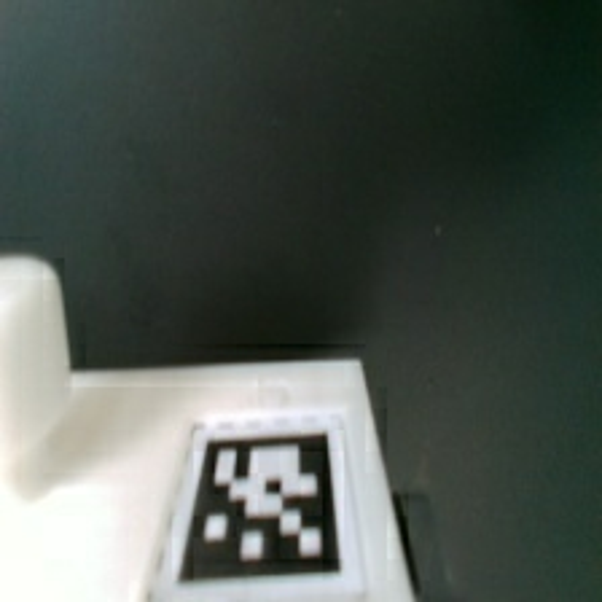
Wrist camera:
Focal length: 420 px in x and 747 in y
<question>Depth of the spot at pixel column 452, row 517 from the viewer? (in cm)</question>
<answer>I'd say 12 cm.</answer>
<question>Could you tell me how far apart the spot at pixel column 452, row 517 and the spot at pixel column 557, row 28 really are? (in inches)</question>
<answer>I get 3 in.</answer>
